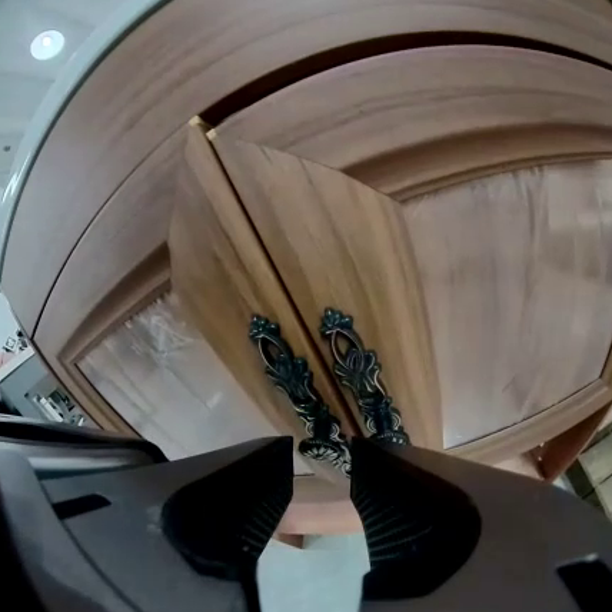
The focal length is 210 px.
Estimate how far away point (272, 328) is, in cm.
8.8
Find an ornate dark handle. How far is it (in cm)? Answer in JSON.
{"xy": [358, 366], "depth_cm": 9.6}
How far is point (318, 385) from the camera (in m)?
0.090
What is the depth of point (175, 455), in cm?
19.3
